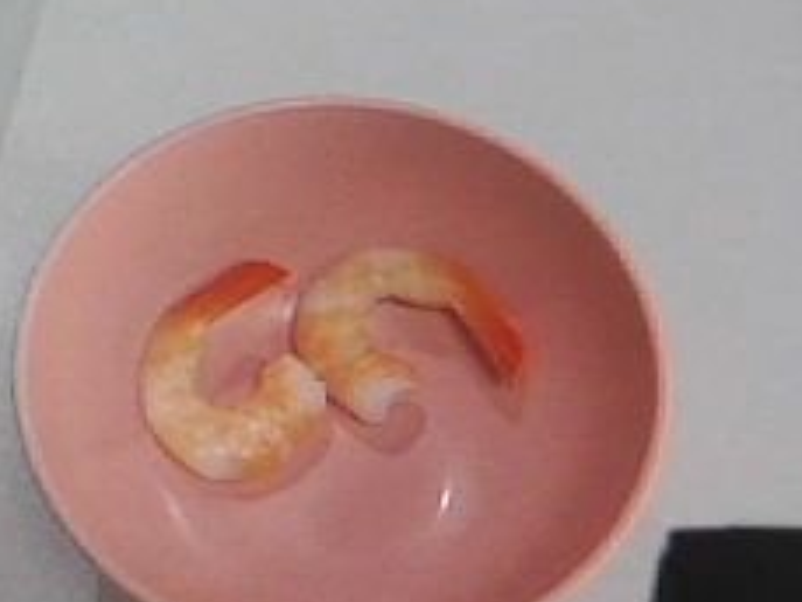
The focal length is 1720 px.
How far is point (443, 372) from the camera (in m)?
0.404
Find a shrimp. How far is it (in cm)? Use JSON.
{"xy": [222, 439], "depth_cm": 39.2}
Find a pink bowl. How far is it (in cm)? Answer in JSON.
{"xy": [425, 533], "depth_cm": 38.5}
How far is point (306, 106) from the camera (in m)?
0.392
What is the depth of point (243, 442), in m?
0.393
